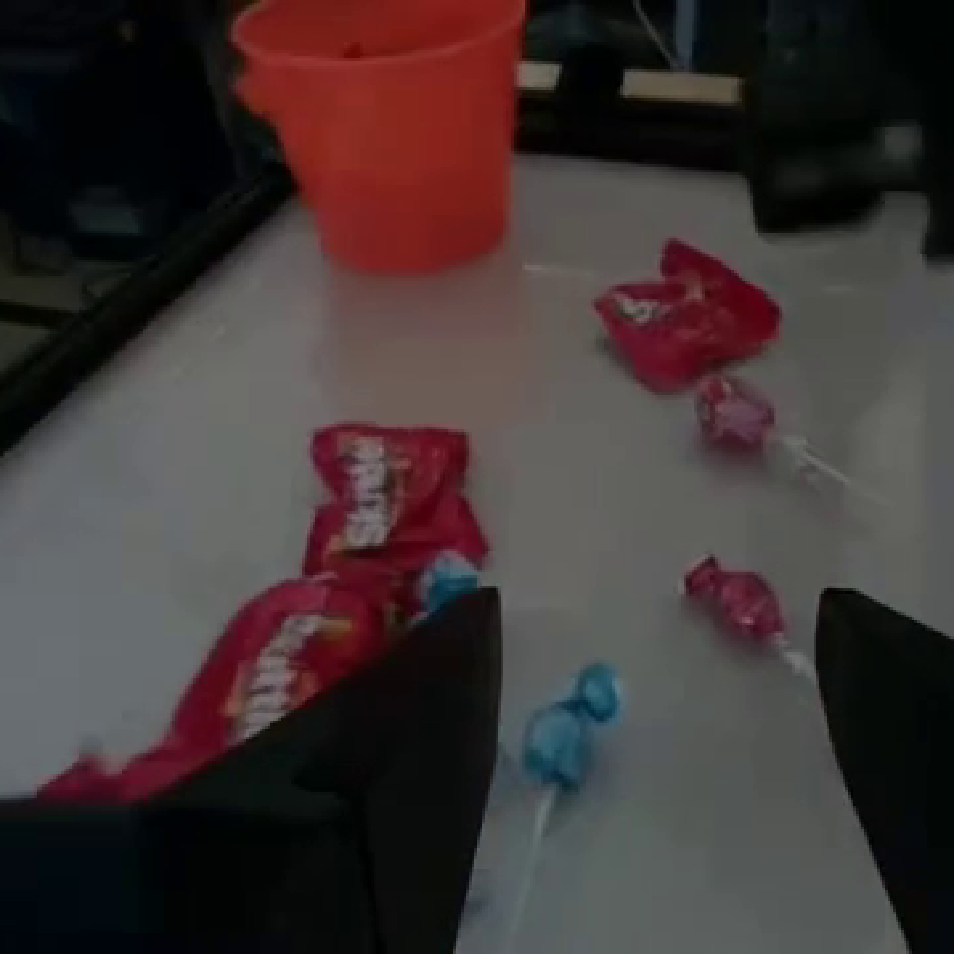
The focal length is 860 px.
To have my jaws aim straight at the bucket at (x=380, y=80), which way in my camera view: up or down? Answer: Up.
If the gripper moves 200 mm in the direction it points, is it still short of the bucket, or not? Answer: Yes.
Range to the candy at (x=690, y=319)? Answer: 402 mm.
left/right distance from the fingertips to the candy at (x=690, y=319) Answer: 33 mm to the right.
Horizontal alignment with the bucket requires moving which way, left or right? Answer: Left.
